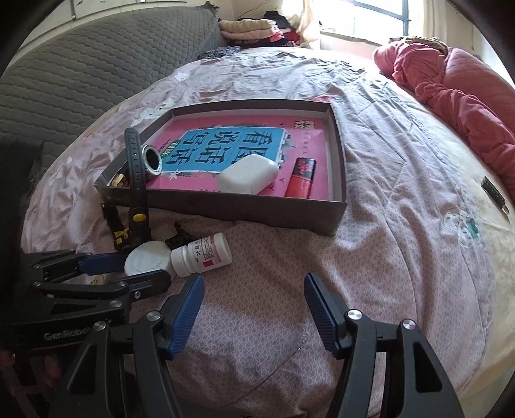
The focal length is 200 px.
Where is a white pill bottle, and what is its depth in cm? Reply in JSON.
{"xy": [204, 254], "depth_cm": 14.7}
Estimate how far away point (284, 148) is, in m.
0.23
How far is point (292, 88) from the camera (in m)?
0.39
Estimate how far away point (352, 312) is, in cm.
7.3
